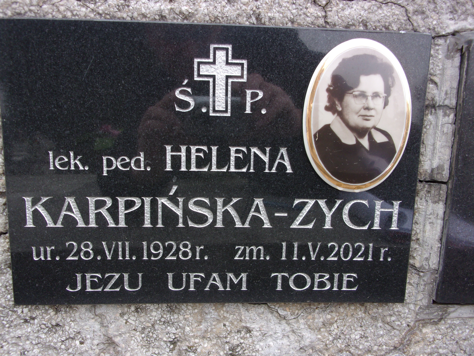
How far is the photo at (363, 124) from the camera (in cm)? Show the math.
Opposite edges: (357, 38), (357, 191)
Actual size ≈ 11.3 cm
Apparent size = 191 − 38 = 153 px
Focal length ≈ 380 px
Distance from the camera = focal length × actual size / apparent size = 380 × 11.3 / 153 = 28.1 cm
